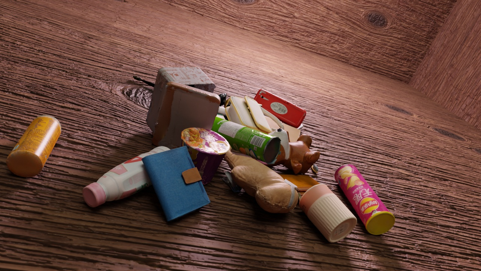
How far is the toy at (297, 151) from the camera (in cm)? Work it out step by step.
Opposite edges: (271, 166), (309, 136)
Real size ≈ 13.5 cm
Size in pixels = √((309 - 271)² + (166 - 136)²) = 48 px
Focal length ≈ 340 px
Distance = focal length × real size / size in pixels = 340 × 13.5 / 48 = 95.6 cm
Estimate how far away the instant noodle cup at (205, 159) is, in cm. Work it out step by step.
Opposite edges: (183, 129), (210, 181)
Real size ≈ 13.1 cm
Size in pixels = √((210 - 183)² + (181 - 129)²) = 59 px
Distance = focal length × real size / size in pixels = 340 × 13.1 / 59 = 75.5 cm
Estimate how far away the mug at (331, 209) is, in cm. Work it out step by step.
Opposite edges: (307, 189), (347, 235)
Real size ≈ 13.8 cm
Size in pixels = √((347 - 307)² + (235 - 189)²) = 61 px
Distance = focal length × real size / size in pixels = 340 × 13.8 / 61 = 76.9 cm
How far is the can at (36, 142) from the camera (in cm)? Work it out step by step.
Opposite edges: (55, 118), (16, 175)
Real size ≈ 13.4 cm
Size in pixels = √((55 - 16)² + (175 - 118)²) = 69 px
Distance = focal length × real size / size in pixels = 340 × 13.4 / 69 = 66.0 cm
